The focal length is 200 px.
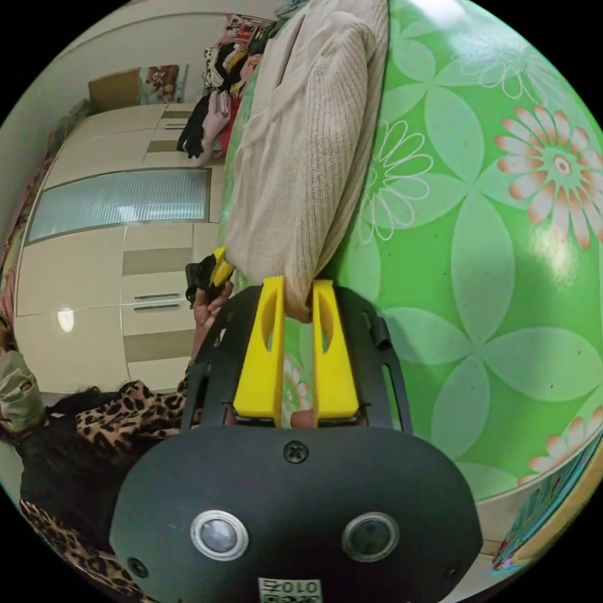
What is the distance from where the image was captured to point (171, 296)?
1040 mm

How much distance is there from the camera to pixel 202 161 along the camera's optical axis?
1.10 metres

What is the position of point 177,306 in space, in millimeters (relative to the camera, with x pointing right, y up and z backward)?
(-752, -25, -1049)

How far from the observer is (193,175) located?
114.4 cm

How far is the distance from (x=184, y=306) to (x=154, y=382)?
1.643ft

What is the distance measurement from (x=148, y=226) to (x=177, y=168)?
51.7cm

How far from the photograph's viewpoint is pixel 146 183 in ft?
3.20

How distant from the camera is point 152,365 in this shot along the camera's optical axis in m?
0.92

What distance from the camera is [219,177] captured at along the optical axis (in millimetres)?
1240

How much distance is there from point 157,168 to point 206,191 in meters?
0.45

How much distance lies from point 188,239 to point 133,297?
50.5cm

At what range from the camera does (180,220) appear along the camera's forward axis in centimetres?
109.9

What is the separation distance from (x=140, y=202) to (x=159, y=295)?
679 mm

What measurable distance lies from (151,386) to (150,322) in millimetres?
379

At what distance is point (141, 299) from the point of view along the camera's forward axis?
942 millimetres

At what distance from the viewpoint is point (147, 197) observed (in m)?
0.98

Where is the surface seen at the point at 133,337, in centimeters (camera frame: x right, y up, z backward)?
(-98.3, -20.5, -88.7)

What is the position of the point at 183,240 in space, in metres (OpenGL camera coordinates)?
(-0.763, 0.401, -1.104)
